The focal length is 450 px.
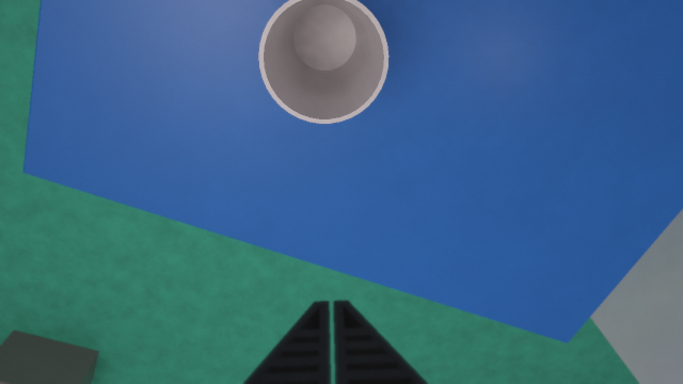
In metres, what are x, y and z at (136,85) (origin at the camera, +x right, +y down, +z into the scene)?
(-0.179, -0.092, 0.390)

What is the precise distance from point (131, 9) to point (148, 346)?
160.6cm

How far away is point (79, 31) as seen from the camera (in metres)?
0.368

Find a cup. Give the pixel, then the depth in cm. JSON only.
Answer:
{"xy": [323, 59], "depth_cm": 38.0}

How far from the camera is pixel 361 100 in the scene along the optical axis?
0.308 meters

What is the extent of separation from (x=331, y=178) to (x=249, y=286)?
122.3 cm

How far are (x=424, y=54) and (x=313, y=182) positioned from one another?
156mm

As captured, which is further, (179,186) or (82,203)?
(82,203)

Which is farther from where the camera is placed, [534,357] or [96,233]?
[534,357]

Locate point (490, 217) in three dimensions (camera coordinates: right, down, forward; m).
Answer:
(0.153, 0.026, 0.461)

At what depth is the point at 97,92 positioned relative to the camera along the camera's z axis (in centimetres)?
39.1

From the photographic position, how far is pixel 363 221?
459mm

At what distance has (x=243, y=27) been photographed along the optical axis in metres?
0.370

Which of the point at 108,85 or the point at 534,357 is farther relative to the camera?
the point at 534,357

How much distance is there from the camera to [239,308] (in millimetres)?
1612

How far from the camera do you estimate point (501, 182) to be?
443 mm

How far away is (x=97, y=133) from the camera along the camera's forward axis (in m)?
0.408

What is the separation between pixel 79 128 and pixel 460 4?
1.150 ft
